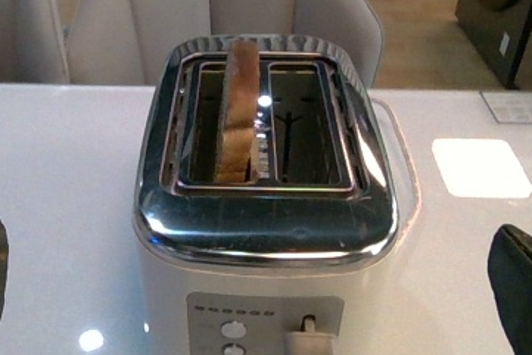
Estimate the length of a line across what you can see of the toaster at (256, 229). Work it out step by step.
True size ≈ 14.2 cm
Edges: (134, 229), (398, 229)
Size in the image = 398 - 134 = 264 px
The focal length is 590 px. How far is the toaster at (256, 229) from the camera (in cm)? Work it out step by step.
Distance = focal length * true size / size in the image = 590 * 14.2 / 264 = 31.7 cm
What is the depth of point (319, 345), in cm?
30.8
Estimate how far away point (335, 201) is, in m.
0.326
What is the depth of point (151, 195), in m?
0.334
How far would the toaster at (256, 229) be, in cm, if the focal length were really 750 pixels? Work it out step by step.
Distance = focal length * true size / size in the image = 750 * 14.2 / 264 = 40.3 cm
